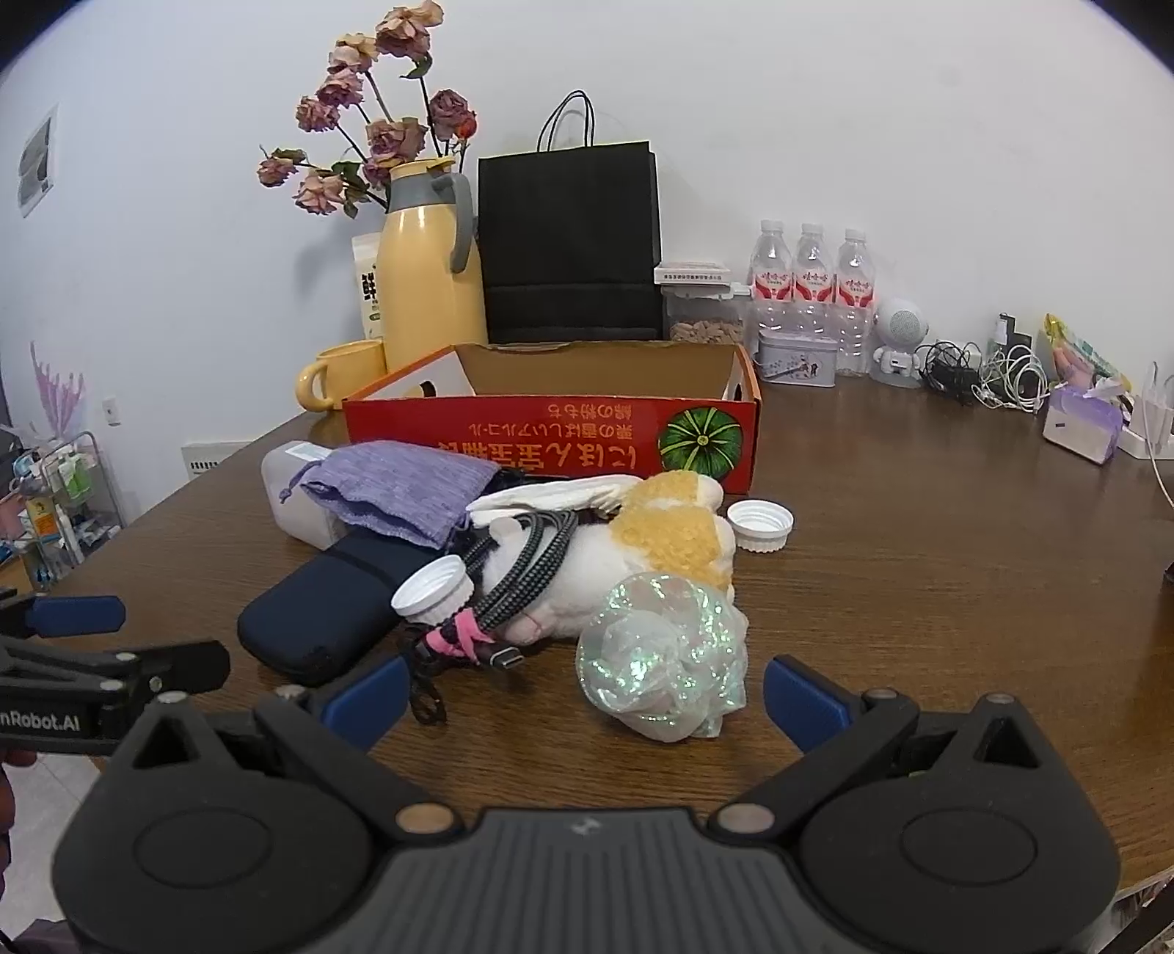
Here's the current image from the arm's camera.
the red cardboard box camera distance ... 38 centimetres
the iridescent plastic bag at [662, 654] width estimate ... 6 centimetres
